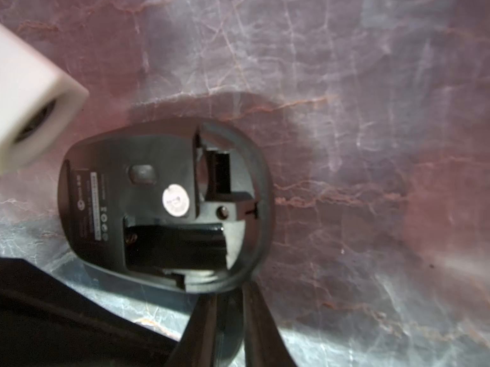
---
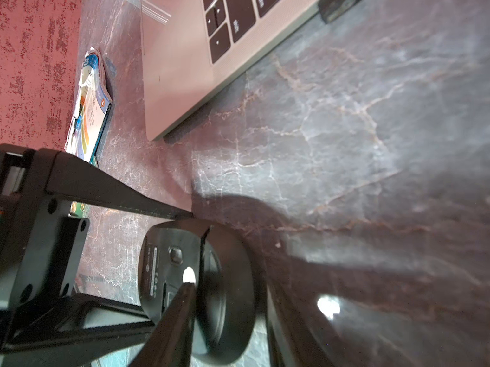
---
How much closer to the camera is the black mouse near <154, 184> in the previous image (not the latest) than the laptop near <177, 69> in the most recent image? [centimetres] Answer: 8.8 cm
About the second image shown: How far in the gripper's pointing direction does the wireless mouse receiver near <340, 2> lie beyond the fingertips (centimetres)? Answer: 3.7 cm
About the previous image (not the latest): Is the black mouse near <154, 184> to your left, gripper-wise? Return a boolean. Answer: true
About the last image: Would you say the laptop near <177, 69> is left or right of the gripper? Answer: left
